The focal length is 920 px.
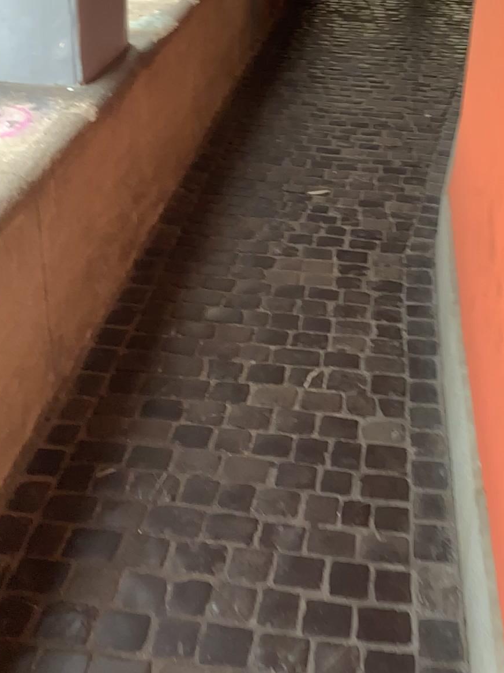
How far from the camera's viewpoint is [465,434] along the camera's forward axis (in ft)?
6.62

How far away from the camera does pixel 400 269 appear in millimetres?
2965

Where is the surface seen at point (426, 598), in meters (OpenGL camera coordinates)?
(0.35, -0.52, -1.85)

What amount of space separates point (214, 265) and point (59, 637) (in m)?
1.47

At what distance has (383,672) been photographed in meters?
1.71

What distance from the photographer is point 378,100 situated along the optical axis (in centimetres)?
451

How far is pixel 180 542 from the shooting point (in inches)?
77.8

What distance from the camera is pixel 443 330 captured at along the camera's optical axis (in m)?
2.65

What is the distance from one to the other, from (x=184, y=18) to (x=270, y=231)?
922 millimetres

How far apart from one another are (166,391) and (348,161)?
174 centimetres

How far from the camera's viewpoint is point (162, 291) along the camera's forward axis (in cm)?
284

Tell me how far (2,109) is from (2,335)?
0.74 m

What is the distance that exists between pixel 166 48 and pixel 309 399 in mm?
1484

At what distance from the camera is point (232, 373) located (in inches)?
97.8

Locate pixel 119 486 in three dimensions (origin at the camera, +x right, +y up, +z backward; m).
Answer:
(-0.30, -0.33, -2.11)

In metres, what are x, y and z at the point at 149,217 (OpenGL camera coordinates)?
(-0.34, 0.40, -3.11)

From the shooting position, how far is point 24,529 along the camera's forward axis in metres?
2.00
